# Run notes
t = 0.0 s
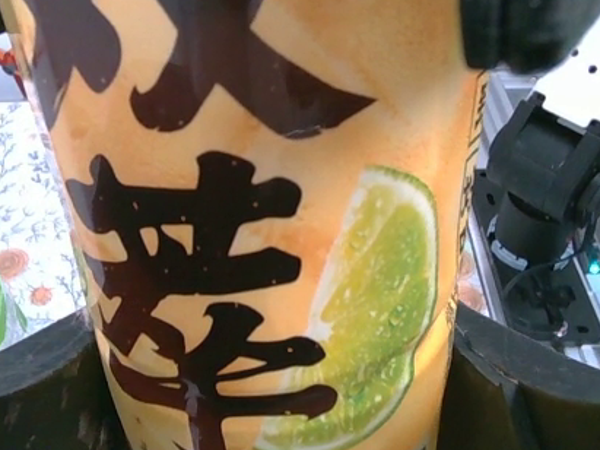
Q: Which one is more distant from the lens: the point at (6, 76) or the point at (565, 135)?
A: The point at (6, 76).
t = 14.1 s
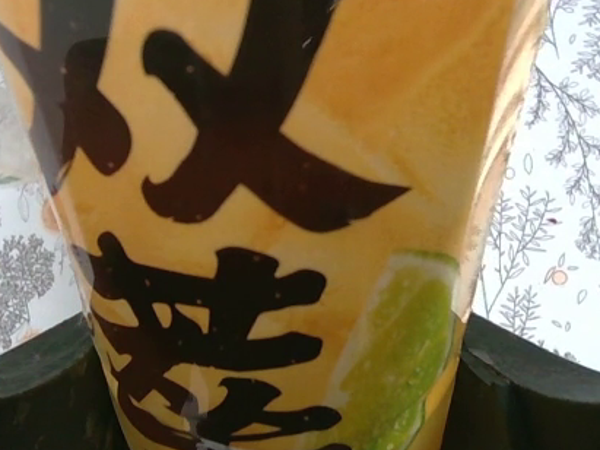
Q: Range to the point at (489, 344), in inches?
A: 3.7 in.
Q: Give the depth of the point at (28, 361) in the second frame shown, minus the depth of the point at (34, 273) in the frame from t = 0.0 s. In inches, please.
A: -16.8 in.
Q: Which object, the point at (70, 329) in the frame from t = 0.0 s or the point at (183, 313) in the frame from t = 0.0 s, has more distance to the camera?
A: The point at (70, 329) in the frame from t = 0.0 s.
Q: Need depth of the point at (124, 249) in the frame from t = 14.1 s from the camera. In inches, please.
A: 2.5 in.
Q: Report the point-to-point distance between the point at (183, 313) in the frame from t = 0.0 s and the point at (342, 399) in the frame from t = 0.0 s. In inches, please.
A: 0.9 in.
